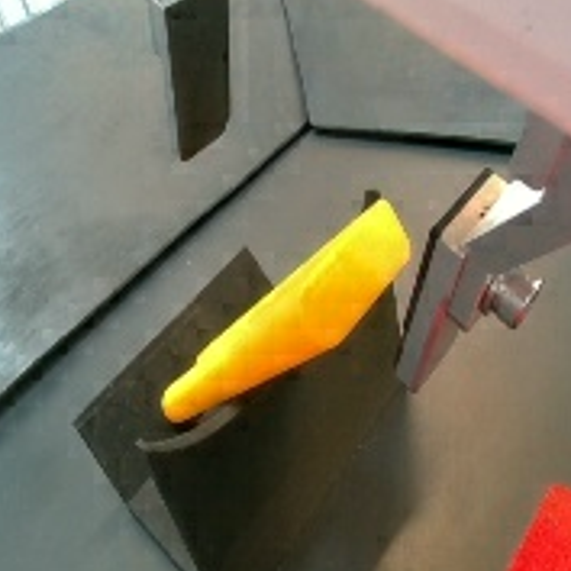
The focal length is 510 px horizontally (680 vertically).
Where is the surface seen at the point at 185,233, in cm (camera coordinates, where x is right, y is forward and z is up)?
(-8.3, 42.0, 3.2)

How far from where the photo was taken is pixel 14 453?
296 mm

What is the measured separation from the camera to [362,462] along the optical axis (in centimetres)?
21.8

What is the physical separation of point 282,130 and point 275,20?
0.321 ft

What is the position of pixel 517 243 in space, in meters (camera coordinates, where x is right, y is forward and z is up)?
(0.044, 0.099, 0.006)

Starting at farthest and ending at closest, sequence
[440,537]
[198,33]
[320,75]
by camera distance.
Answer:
[320,75], [440,537], [198,33]

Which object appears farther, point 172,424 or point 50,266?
point 50,266

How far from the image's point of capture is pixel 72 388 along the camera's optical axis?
1.063 ft

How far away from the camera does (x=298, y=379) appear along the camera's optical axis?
0.188 m

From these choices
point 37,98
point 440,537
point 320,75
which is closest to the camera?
point 440,537

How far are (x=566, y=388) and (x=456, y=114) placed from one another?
0.683 feet

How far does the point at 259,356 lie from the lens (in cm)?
14.7

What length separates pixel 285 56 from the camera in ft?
1.652

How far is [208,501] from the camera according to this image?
0.165 m

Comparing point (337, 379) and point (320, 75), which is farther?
point (320, 75)

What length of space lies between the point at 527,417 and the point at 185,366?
16.1 centimetres

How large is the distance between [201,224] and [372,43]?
18.2 cm

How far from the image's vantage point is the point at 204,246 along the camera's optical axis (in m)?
0.398

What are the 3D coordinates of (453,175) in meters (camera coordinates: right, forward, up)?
(0.114, 0.353, 0.056)

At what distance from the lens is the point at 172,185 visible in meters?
0.418

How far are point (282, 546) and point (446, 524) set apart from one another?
0.208 ft

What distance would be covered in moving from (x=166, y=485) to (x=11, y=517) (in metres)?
0.162

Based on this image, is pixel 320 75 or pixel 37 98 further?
pixel 320 75
